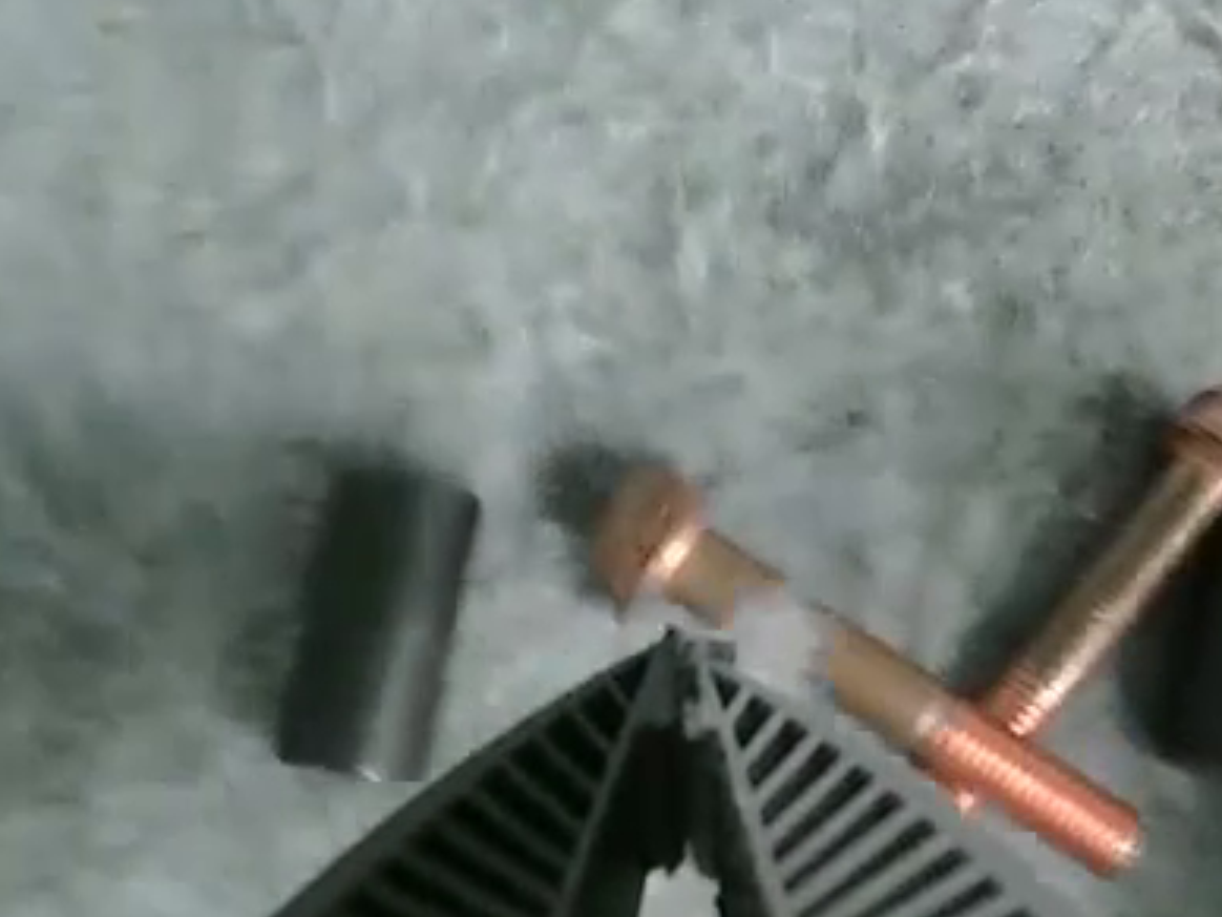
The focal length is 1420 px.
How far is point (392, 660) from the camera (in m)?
0.156
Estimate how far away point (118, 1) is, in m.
0.179
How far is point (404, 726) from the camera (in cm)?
15.6
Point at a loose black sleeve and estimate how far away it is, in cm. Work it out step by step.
Pixel: (370, 619)
Edge pixels: (345, 773), (408, 464)
Size in pixels = √((408 - 345)² + (773 - 464)²) = 315 px
Physical size ≈ 3.5 cm
Depth = focal length × physical size / size in pixels = 1420 × 3.5 / 315 = 15.8 cm
